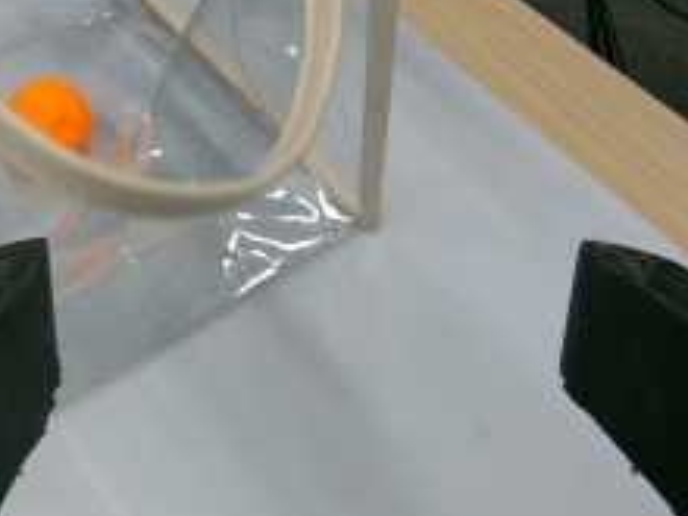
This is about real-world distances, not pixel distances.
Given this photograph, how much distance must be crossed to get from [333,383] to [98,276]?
0.381ft

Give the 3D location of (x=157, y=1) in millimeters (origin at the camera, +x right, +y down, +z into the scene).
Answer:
(-110, -152, 386)

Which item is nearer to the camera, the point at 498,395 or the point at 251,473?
the point at 251,473

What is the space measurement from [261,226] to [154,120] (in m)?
0.087

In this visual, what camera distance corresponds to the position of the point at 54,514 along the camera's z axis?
9.80 inches

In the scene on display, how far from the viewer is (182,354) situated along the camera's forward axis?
288mm

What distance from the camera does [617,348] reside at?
91 mm

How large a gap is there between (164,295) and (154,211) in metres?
0.184

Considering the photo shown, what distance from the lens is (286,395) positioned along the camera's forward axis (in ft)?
0.937

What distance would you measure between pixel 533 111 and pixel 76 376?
11.55 inches

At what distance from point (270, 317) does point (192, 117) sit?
0.125 m

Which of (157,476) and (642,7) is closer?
(157,476)

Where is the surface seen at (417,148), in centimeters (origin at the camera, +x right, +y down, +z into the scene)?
(3.7, -5.7, 36.2)

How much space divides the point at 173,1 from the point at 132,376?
23.0cm

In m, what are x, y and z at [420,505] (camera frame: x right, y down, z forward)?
(0.028, 0.095, 0.271)

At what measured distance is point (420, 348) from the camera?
11.99 inches

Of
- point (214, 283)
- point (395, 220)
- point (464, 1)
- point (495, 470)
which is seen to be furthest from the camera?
point (464, 1)

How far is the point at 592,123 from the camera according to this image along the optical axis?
0.413m

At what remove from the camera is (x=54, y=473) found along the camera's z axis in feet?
0.840

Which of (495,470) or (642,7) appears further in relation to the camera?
(642,7)

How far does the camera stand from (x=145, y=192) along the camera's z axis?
121 millimetres

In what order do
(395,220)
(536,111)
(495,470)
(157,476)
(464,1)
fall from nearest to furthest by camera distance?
(157,476)
(495,470)
(395,220)
(536,111)
(464,1)

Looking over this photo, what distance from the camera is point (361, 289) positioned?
31.5 centimetres
